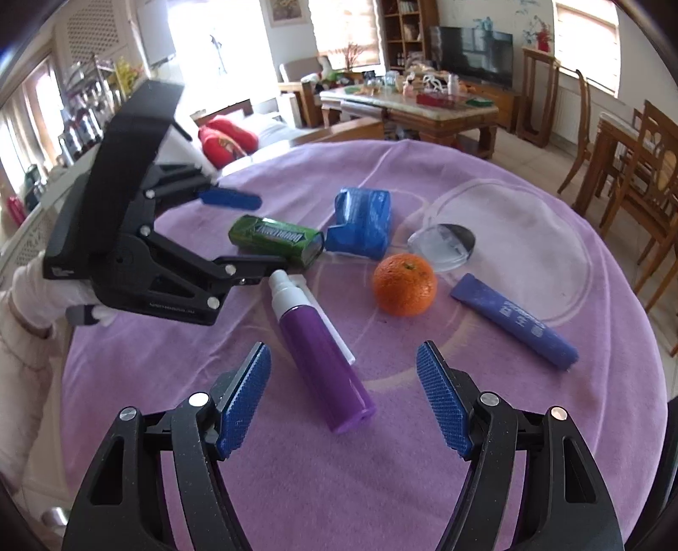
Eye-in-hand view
Between point <404, 395> and point <208, 196>, the one more in the foreground is point <404, 395>.
Point <320, 294> lies at roughly 18 cm from the camera.
From the lens, point <497, 318> is about 14 cm away.
Comparing point <254, 116> and point <263, 426>, the smaller distance from the camera belongs to point <263, 426>.
The estimated depth of point <472, 370> from the camera is 13 cm.
The distance separating point <254, 116> and point <497, 318> is roughly 278 cm.
A string stretched from point <263, 426> to point <404, 395> would measure 8 cm.
